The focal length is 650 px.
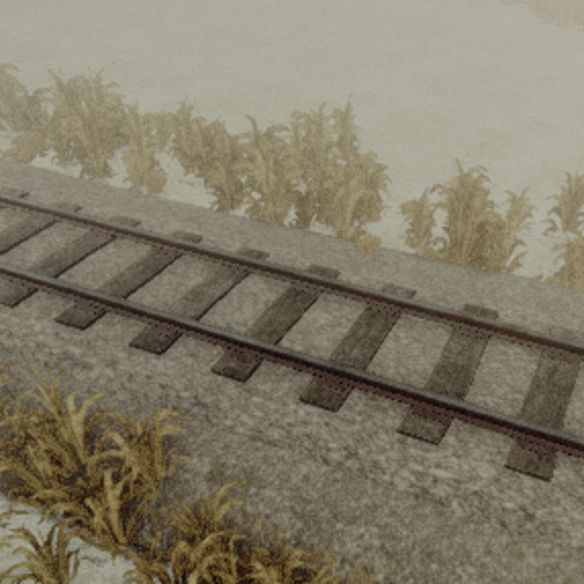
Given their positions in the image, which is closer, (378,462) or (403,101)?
(378,462)

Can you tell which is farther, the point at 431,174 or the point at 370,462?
the point at 431,174

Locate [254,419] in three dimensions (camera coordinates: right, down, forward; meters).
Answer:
(-0.36, 1.41, 7.76)

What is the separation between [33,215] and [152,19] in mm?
19321

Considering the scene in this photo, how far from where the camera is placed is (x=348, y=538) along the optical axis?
6.54m

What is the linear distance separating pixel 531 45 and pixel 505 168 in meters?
11.3

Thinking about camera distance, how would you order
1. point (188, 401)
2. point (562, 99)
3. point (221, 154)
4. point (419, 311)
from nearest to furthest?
point (188, 401)
point (419, 311)
point (221, 154)
point (562, 99)

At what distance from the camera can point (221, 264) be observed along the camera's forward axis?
10168mm

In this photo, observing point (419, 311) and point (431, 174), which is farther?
point (431, 174)

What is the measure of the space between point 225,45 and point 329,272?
57.6 feet

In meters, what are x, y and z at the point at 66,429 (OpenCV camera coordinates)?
(-2.22, 1.37, 7.43)

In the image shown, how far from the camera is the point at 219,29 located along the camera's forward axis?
2657cm

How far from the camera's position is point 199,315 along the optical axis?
30.2 ft

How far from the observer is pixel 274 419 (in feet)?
25.2

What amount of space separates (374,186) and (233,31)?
672 inches

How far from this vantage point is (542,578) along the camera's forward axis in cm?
590

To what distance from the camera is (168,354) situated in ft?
28.6

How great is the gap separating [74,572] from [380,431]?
3.27 metres

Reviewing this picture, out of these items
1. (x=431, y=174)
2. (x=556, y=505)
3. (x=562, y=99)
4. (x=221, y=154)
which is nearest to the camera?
(x=556, y=505)

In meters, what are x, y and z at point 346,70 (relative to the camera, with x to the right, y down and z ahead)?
(1.90, -7.58, 21.74)

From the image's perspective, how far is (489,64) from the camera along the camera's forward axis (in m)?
21.5

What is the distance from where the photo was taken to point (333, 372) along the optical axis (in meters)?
7.97

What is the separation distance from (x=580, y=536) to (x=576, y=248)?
500cm
